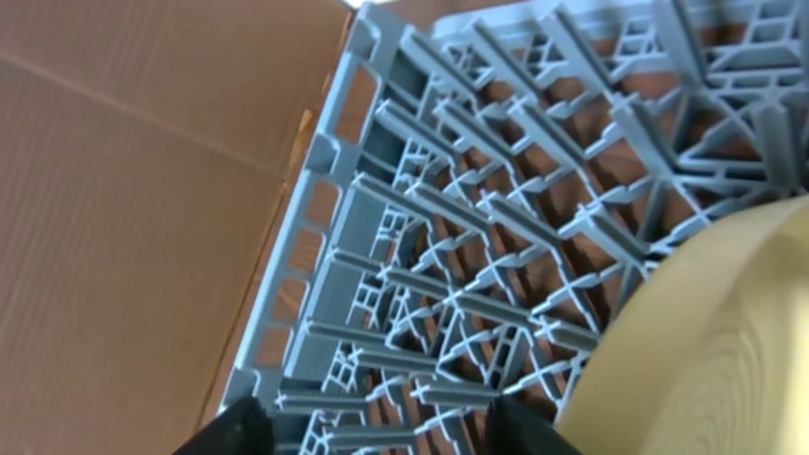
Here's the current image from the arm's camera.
> How far apart sideways are the gripper tips and the plate at (725, 372), and in what direction?
The left/right gap between the gripper fingers and the plate at (725, 372) measures 0.119 m to the right.
> How far does the hand need to go straight ahead to be even with the plate at (725, 372)?
In the pointing direction, the distance still to close between the jaws and the plate at (725, 372) is 0.051 m.
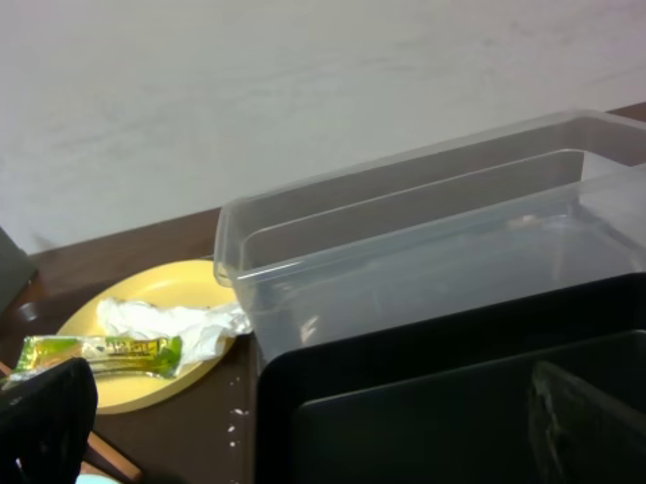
> How far apart sideways are the gripper tips and the plate at (136, 390), and in what direction?
The left/right gap between the gripper fingers and the plate at (136, 390) measures 0.134 m to the left.
> How far does the hand need to go straight ahead to be even with the black tray at (470, 405)?
In the pointing direction, the distance still to close between the jaws and the black tray at (470, 405) is 0.130 m.
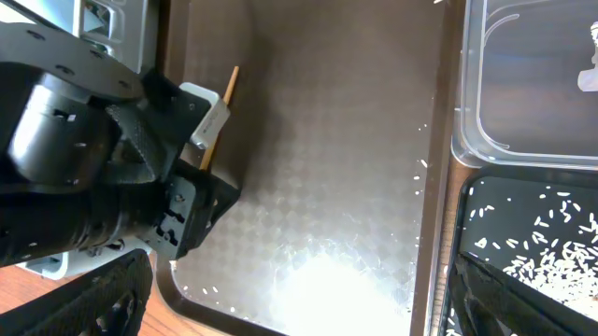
> How far apart sideways are the gripper tips and the brown tray at (374, 140), and in what direction?
The left/right gap between the gripper fingers and the brown tray at (374, 140) measures 0.068 m to the right.
> How far does the hand need to go straight ahead to be even with the brown tray at (374, 140)?
In the pointing direction, the distance still to close between the jaws and the brown tray at (374, 140) is 0.182 m.
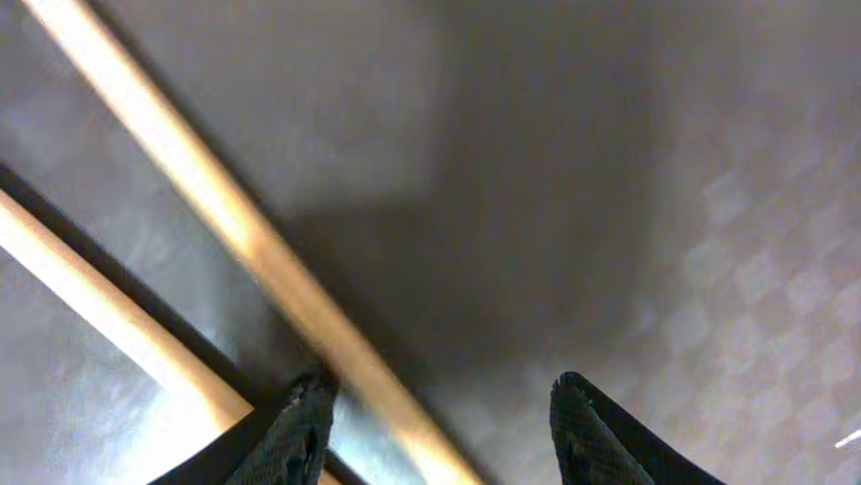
> How far apart sideways are the gripper tips and the chopsticks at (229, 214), and in what direction?
The left/right gap between the gripper fingers and the chopsticks measures 0.042 m to the left.
> How far does the hand need to go straight ahead to be even with the chopsticks?
In the pointing direction, the distance still to close between the jaws and the chopsticks is 0.014 m.
